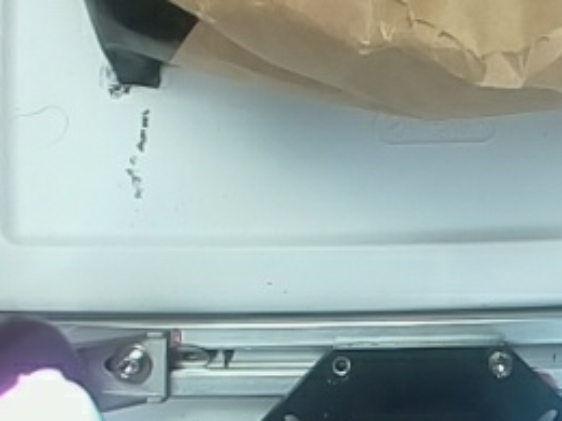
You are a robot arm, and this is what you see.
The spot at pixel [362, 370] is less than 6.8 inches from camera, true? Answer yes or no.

No.

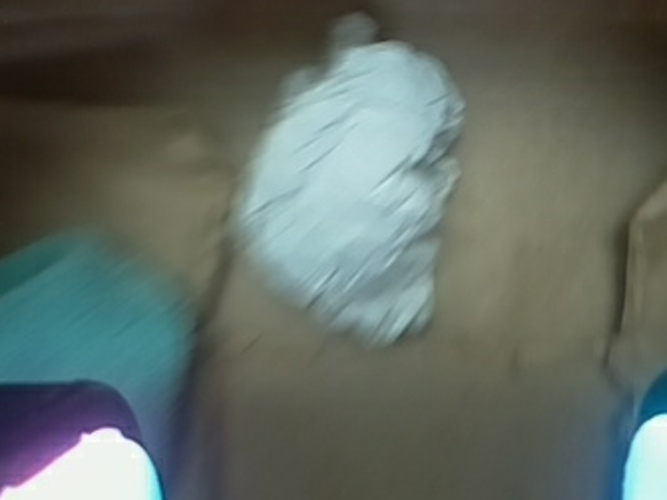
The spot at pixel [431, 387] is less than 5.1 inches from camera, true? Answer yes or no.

No.

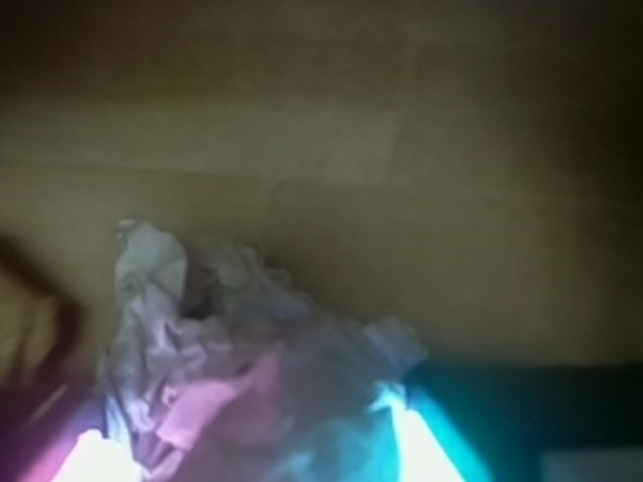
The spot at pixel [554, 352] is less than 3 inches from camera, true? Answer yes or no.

No.

